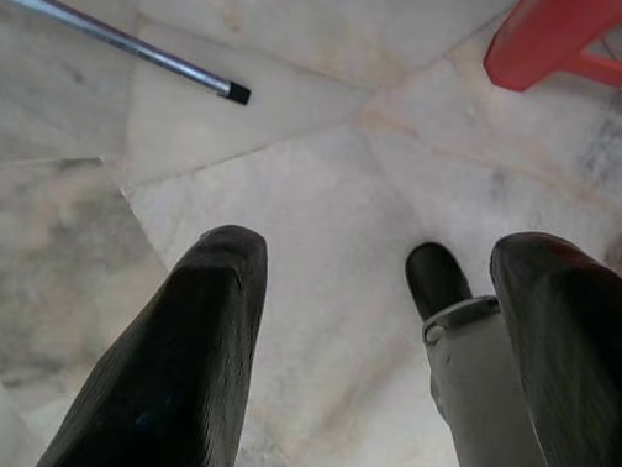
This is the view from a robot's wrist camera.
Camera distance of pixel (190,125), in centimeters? 68.7
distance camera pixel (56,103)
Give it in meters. 0.719
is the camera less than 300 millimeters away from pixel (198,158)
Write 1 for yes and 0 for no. 0
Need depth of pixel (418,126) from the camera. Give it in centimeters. 63.8
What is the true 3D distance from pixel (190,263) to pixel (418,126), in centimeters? 59.7
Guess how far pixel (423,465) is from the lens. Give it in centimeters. 66.2
